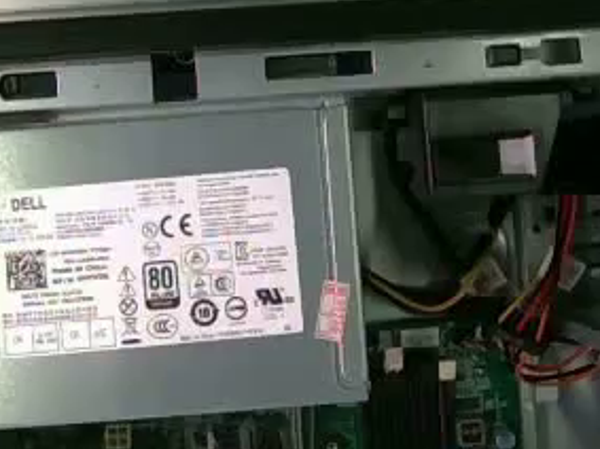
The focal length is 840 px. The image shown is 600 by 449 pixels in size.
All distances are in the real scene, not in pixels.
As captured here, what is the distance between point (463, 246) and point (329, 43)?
0.19m

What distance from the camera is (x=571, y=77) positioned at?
21.8 cm

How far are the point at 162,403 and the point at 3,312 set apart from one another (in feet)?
0.15

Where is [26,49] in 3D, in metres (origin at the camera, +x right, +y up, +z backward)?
(-0.067, 0.043, -0.196)

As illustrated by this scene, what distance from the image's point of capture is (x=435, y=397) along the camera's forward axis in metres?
0.37

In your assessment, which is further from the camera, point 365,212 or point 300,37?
point 365,212

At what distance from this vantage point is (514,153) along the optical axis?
9.03 inches

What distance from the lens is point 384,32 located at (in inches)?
8.25

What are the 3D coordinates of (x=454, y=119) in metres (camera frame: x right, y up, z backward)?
(0.040, 0.028, -0.225)

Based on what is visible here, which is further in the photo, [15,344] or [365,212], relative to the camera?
[365,212]

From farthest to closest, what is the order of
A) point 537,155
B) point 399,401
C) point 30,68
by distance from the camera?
1. point 399,401
2. point 537,155
3. point 30,68

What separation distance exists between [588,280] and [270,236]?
0.660 ft

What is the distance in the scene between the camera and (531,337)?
33.5 centimetres

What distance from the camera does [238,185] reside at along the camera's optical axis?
0.707 feet

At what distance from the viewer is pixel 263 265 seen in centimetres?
21.8

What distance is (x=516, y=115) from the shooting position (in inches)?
8.98

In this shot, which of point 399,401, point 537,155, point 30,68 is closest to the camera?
point 30,68

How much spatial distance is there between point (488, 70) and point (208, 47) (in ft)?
0.23

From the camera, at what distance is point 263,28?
20.5cm

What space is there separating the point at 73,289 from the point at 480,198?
21.9 cm

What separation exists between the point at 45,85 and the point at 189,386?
0.08 meters

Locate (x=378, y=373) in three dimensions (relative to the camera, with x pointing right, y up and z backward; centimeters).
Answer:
(3.1, -6.1, -36.1)
